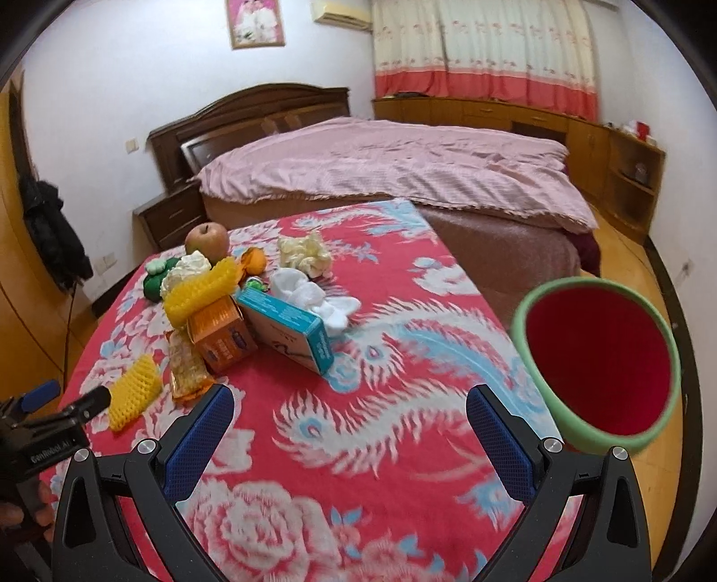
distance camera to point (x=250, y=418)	19.2 cm
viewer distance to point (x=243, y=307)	22.5 cm
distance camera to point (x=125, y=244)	141.5 cm
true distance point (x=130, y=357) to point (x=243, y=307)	19.9 cm
